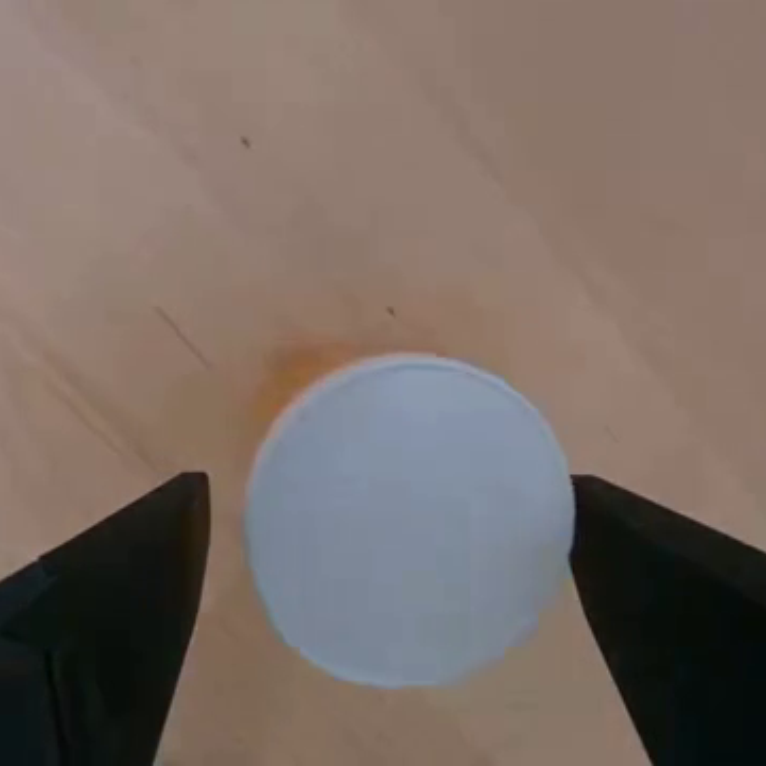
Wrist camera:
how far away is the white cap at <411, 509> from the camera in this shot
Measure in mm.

91 millimetres or so.

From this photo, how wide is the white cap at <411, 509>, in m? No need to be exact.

Best guess: 0.04 metres.

